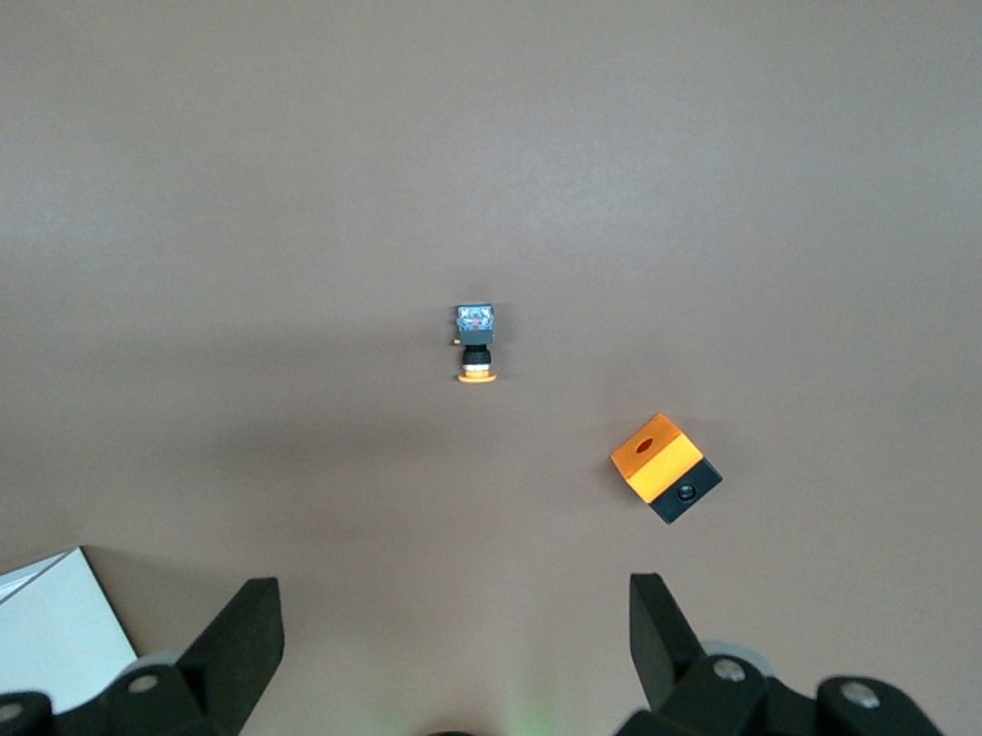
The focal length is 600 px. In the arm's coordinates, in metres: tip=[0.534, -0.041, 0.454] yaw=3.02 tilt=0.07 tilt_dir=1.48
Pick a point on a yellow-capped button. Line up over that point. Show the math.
Yellow-capped button: pixel (477, 345)
Going straight down, the gripper lands at: (478, 351)
Error right in the image ≈ -0.001 m
Error up in the image ≈ 0.006 m
Image right, in the arm's axes = (cos(yaw), sin(yaw)) = (cos(3.02), sin(3.02)) = (-0.993, 0.121)
Image up, in the arm's axes = (-sin(yaw), cos(yaw)) = (-0.121, -0.993)
Move = error right × image right + error up × image up = -0.001 × (-0.993, 0.121) + 0.006 × (-0.121, -0.993) = (0.000, -0.006) m
New position = tip + move = (0.534, -0.041) + (0.000, -0.006) = (0.534, -0.047) m
Distance to move = √(0.000² + (-0.006)²) = 0.006 m
Lined up before the move (within 0.02 m)? 0.006 < 0.02, so yes
